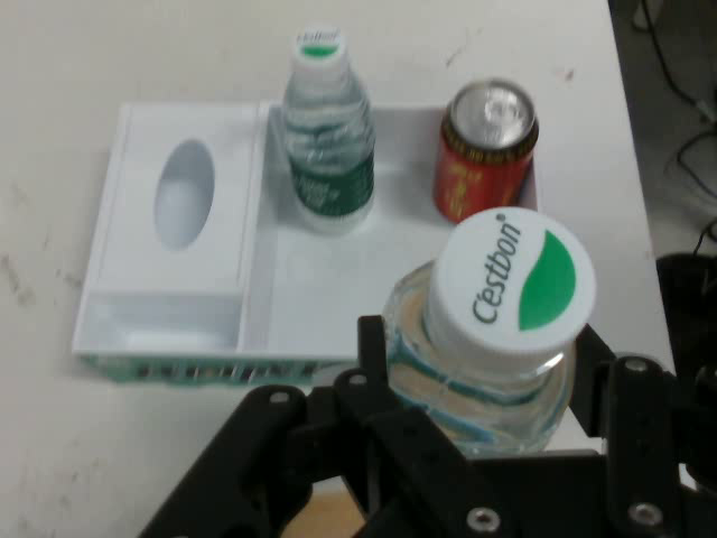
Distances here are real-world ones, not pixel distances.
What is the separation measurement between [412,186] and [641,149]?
0.844m

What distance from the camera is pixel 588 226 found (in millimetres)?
534

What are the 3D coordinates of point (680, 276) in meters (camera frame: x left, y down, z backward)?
(-0.444, 0.012, -0.945)

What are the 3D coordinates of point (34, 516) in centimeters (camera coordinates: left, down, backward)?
(21.6, 16.5, -45.4)

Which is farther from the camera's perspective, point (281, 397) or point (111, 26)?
point (111, 26)

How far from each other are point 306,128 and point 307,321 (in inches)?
6.08

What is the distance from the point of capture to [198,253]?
44.5cm

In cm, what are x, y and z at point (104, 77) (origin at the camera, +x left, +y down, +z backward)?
(22.5, -16.8, -60.5)

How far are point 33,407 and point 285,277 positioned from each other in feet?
0.653

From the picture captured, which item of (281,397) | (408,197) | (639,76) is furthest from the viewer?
(639,76)

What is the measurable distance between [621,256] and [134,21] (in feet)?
1.559

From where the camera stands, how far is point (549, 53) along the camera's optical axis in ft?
1.998

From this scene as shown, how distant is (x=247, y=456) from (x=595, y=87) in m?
0.555

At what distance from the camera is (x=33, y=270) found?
527mm

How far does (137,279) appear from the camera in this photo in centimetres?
43.8

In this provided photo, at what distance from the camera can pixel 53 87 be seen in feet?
1.970

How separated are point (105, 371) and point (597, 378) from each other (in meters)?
0.372

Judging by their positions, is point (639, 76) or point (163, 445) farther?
point (639, 76)

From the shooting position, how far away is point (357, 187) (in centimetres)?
47.2

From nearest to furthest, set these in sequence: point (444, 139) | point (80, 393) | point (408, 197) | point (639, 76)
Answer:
1. point (444, 139)
2. point (80, 393)
3. point (408, 197)
4. point (639, 76)

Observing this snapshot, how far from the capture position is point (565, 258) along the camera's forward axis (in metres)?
0.150

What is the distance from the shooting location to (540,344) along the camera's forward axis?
0.140 metres

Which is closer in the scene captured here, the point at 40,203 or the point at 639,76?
the point at 40,203
